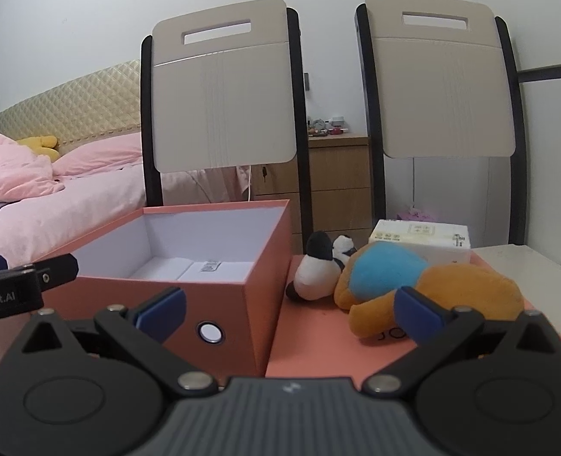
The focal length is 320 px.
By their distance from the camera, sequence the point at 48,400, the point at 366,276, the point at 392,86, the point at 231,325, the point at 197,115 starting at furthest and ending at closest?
1. the point at 197,115
2. the point at 392,86
3. the point at 366,276
4. the point at 231,325
5. the point at 48,400

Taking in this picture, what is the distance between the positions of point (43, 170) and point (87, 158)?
0.285 meters

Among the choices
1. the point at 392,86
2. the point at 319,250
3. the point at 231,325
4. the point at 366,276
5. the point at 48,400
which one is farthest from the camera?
the point at 392,86

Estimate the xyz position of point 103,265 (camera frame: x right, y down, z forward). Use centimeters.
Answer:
(-29.4, 6.5, 47.2)

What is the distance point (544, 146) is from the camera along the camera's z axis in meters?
0.445

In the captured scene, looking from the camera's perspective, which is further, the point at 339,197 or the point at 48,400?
the point at 339,197

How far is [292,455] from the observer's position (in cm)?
3.9

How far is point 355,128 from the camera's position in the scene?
1397mm

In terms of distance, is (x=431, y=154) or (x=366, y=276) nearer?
(x=366, y=276)

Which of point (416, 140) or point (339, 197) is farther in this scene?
point (339, 197)

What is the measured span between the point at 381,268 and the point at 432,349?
24.5cm

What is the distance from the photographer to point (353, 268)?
0.324 m

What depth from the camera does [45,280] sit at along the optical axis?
154mm

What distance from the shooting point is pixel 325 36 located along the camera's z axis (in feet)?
4.183

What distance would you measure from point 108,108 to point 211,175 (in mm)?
818

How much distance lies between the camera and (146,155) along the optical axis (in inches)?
24.05

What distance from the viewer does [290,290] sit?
37.6cm

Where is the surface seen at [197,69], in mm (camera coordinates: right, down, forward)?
(-167, -312, 565)

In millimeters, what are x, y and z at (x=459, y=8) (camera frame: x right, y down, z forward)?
(368, -447, 464)

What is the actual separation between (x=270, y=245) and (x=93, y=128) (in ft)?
4.834

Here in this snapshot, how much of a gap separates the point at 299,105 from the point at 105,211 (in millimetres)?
403

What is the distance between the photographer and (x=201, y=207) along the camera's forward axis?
23.21 inches

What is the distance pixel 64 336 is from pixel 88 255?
1.465ft
